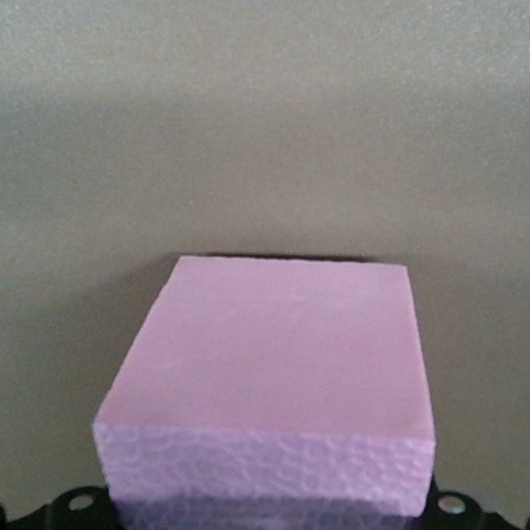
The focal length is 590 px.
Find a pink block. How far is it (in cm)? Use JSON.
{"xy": [265, 428], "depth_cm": 9.7}
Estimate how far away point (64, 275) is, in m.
0.16
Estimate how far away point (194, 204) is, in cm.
15.5
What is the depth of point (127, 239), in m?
0.16
